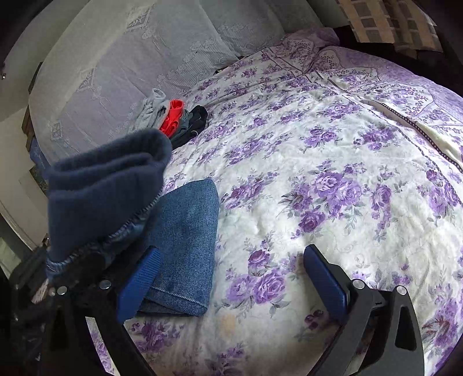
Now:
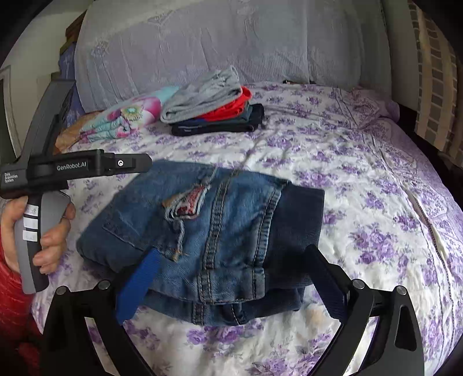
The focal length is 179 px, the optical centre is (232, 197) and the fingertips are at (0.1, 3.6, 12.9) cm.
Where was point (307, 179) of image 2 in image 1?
[238, 154]
